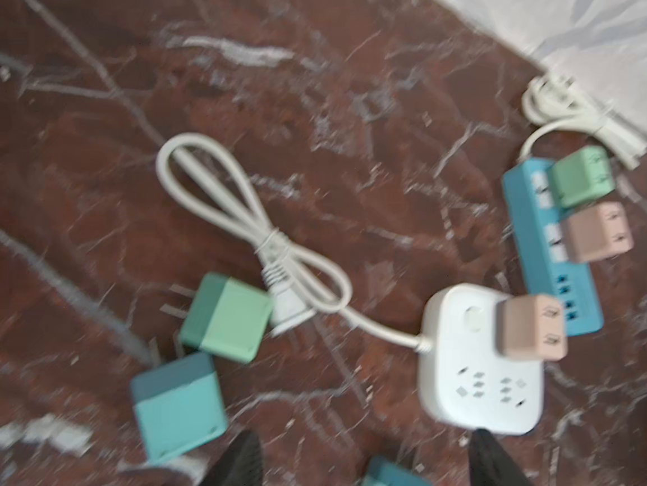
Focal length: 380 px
Supposing the image were spun a quarter turn twice, would the pink plug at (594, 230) lie to the left or right of the white square socket block at (482, 389)?
Answer:
left
After a horizontal mirror of the image, is the pink plug found to the left or right of the white square socket block at (482, 389)?
Answer:
left
